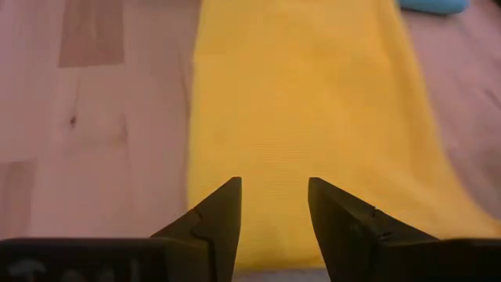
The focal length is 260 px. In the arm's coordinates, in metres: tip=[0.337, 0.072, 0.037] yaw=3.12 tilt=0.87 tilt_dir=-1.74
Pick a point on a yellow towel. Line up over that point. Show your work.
Yellow towel: at (311, 108)
Spot straight below the gripper: (253, 214)
Offset right in the picture: about 0.048 m
Offset up in the picture: about 0.086 m
Picture right, in the arm's axes = (cos(yaw), sin(yaw)) = (cos(3.12), sin(3.12)) = (-1.000, 0.022)
Picture up, in the arm's axes = (-sin(yaw), cos(yaw)) = (-0.022, -1.000)
Move = offset right * picture right + offset up * picture up = 0.048 * (-1.000, 0.022) + 0.086 * (-0.022, -1.000) = (-0.050, -0.085) m
Goal = tip + move = (0.337, 0.072) + (-0.050, -0.085) = (0.287, -0.013) m
Length of the move = sqrt((-0.050)^2 + (-0.085)^2) = 0.099 m
Lined up before moving (within 0.02 m)? 0.099 >= 0.02, so no
